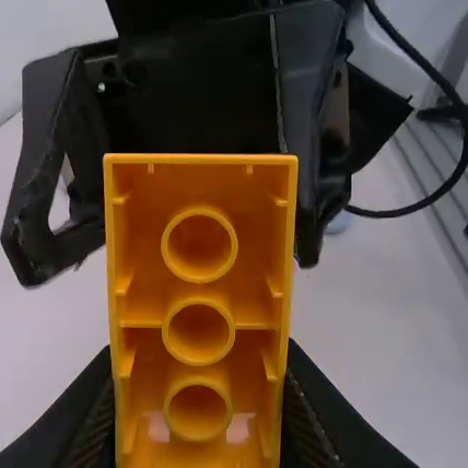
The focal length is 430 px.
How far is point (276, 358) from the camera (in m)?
0.080
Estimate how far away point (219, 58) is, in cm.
13.9
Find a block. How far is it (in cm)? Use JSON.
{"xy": [200, 224], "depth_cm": 8.4}
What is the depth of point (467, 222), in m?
0.498
